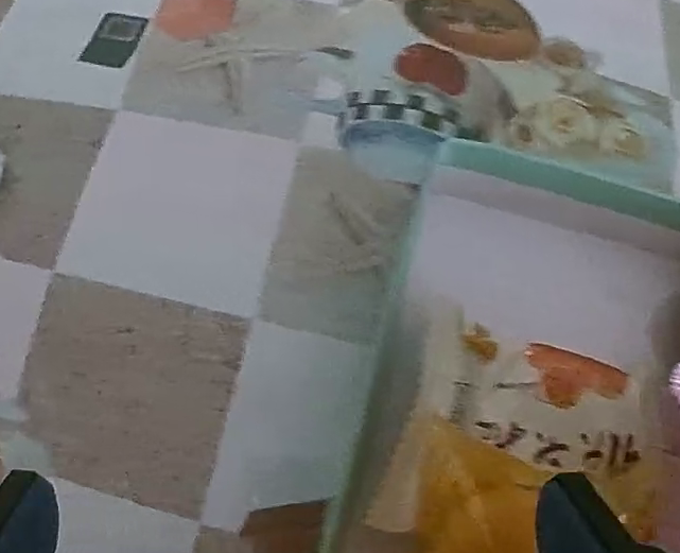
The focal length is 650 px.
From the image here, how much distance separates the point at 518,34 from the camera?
226 mm

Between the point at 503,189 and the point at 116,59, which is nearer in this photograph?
the point at 503,189

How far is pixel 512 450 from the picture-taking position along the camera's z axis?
15.7cm

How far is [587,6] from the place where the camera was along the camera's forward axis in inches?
9.20

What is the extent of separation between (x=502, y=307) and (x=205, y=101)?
11.7 centimetres

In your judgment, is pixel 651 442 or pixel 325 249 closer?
pixel 651 442

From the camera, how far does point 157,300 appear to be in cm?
18.7

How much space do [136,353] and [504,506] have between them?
0.370 ft

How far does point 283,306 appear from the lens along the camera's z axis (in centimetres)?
18.9

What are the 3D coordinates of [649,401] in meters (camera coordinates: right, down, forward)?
(0.086, 0.033, 0.163)

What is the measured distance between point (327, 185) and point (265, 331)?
5.0 cm

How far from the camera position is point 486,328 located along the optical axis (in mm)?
186

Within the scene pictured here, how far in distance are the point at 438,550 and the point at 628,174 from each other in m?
0.148

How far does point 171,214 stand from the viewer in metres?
0.196

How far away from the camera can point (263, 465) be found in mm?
174

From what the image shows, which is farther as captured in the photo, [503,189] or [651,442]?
[503,189]

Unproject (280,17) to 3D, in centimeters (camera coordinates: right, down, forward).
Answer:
(-2.0, -9.4, 22.2)

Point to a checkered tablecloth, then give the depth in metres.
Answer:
(137,125), 0.205 metres
